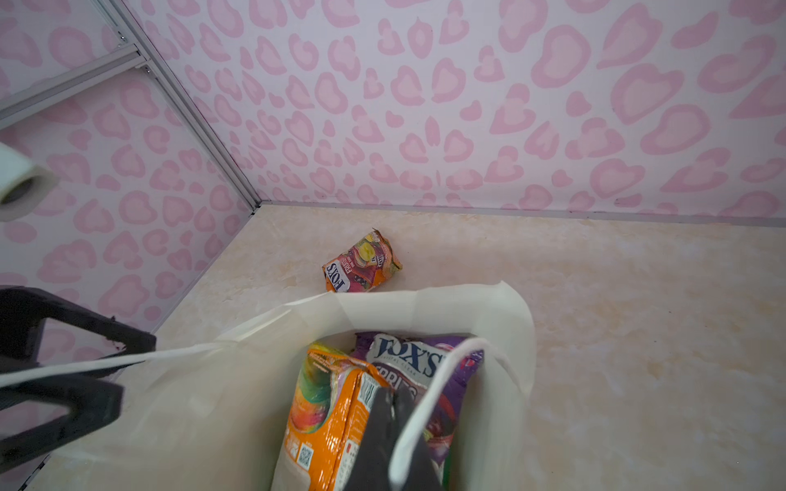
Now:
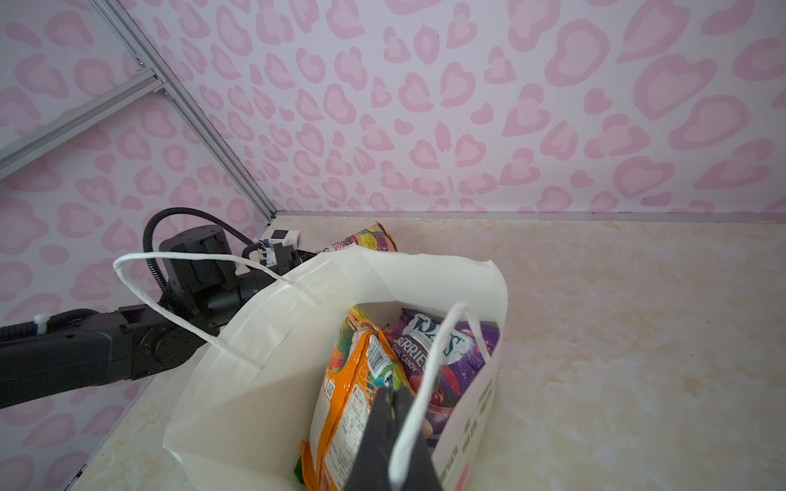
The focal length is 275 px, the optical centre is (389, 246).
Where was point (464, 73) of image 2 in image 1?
[455, 70]
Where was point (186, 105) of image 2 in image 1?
[170, 85]
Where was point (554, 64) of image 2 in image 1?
[539, 66]
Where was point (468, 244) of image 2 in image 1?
[453, 238]
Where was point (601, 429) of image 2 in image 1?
[573, 408]
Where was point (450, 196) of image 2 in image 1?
[437, 191]
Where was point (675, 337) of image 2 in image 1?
[641, 325]
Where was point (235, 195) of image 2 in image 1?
[219, 182]
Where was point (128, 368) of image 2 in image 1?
moved
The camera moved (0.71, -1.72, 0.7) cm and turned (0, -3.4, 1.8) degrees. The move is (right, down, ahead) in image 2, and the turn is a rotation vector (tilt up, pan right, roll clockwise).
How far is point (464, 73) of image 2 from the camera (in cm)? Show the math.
Match in image 1: (455, 70)
Lens distortion: small, but non-square pixels can throw off triangulation
Depth ~ 42.7 cm
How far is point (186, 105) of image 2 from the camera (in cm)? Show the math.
Match in image 1: (170, 85)
Lens distortion: small, but non-square pixels can throw off triangulation
Depth ~ 66.1 cm
